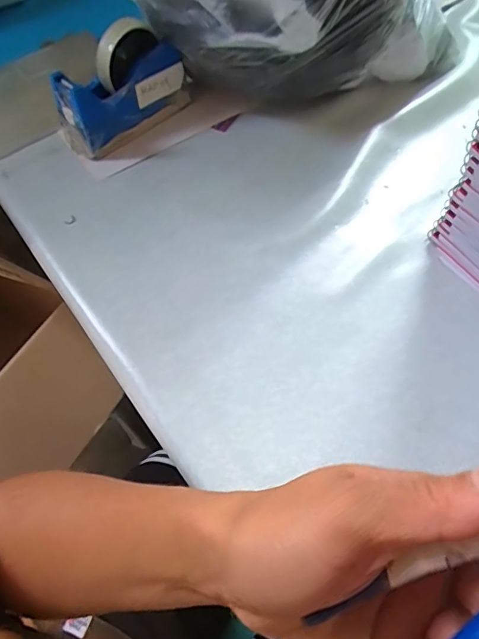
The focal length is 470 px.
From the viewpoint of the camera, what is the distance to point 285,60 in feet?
1.672

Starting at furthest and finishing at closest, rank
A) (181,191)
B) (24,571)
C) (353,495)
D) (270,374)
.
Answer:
(181,191), (270,374), (24,571), (353,495)

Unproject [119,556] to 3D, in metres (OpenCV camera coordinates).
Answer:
(-0.055, 0.110, 0.216)

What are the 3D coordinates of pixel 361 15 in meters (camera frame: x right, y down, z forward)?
(0.131, -0.328, 0.503)

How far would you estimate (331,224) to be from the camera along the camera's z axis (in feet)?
1.688

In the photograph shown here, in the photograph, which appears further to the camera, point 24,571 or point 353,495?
point 24,571

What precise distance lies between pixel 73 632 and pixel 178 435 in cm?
20.1

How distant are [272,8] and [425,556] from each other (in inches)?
19.42

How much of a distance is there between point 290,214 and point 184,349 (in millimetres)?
211

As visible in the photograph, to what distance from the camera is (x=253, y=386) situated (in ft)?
1.374

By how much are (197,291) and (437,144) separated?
0.331m

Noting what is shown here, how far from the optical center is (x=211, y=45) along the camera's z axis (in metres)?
0.494

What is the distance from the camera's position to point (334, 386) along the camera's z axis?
16.50 inches

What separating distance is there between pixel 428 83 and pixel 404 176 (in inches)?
7.58

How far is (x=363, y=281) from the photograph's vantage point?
1.571 feet

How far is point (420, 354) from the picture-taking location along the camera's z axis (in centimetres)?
43.6

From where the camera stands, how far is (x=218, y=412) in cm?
40.7

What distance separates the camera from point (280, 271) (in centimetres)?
49.4

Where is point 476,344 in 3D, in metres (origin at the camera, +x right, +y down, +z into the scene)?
(0.220, 0.023, 0.433)

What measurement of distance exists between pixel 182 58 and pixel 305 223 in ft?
0.837

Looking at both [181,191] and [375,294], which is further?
[181,191]

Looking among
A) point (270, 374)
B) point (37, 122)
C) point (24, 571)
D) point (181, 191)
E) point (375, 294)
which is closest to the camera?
point (24, 571)
